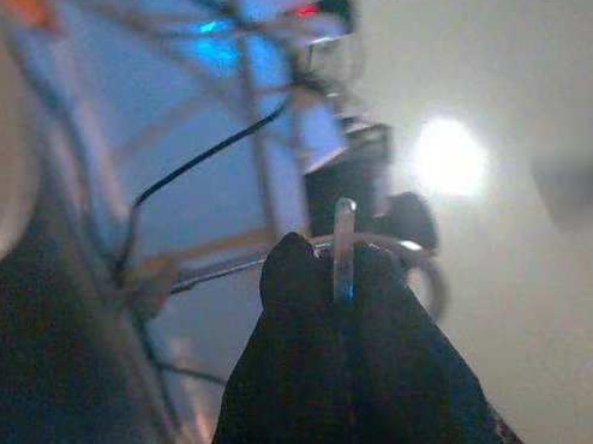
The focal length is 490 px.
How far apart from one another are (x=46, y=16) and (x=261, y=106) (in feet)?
0.810

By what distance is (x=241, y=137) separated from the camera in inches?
20.21

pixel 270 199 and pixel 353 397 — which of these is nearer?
pixel 353 397

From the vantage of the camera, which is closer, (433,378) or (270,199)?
(433,378)

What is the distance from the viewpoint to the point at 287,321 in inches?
2.79

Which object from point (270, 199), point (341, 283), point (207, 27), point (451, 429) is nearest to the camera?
point (451, 429)

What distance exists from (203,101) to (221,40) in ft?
0.203

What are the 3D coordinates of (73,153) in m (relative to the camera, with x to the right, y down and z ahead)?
(-0.218, -0.067, 0.474)

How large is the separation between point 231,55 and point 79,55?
138mm

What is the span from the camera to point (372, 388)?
0.210 feet

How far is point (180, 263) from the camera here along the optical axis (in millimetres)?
558

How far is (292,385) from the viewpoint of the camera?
6.1 cm

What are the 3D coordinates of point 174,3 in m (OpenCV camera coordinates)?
(-0.109, -0.195, 0.436)

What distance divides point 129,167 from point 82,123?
6.2 cm

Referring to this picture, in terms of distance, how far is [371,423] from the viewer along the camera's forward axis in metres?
0.062

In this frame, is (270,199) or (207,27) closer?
(207,27)

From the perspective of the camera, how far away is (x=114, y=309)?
1.703ft

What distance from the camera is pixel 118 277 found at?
1.726 feet

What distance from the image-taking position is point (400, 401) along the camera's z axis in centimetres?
6.1

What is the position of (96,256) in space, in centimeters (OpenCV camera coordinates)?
(-20.7, 3.6, 50.0)

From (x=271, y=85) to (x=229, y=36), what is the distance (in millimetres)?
62

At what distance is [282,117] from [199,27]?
11.8cm

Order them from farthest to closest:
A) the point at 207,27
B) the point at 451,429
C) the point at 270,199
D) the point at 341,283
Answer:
the point at 270,199
the point at 207,27
the point at 341,283
the point at 451,429
